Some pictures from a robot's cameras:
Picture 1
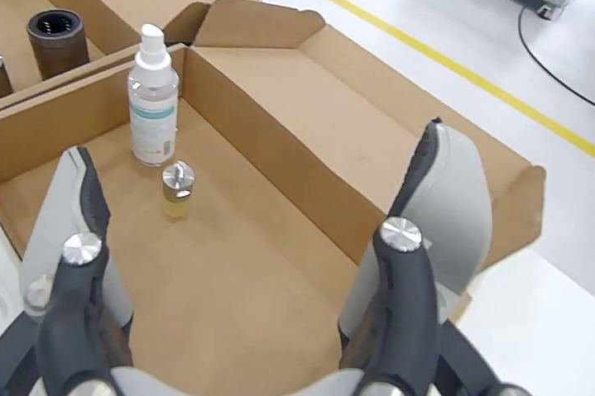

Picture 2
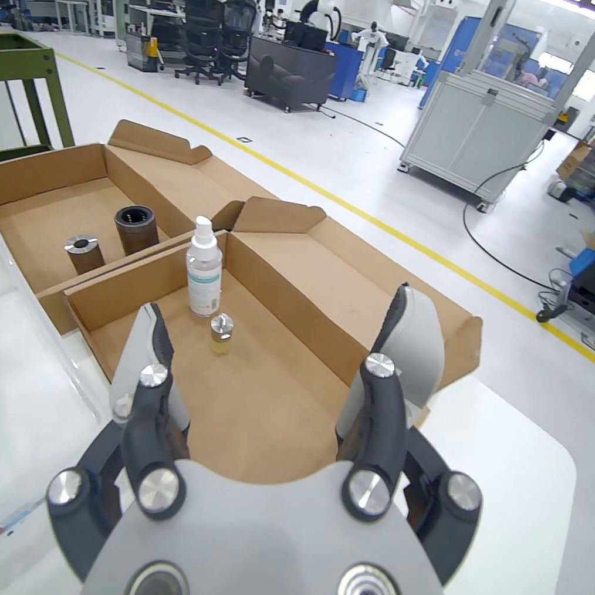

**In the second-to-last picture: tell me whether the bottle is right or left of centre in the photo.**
left

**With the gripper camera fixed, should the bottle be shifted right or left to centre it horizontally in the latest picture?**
right

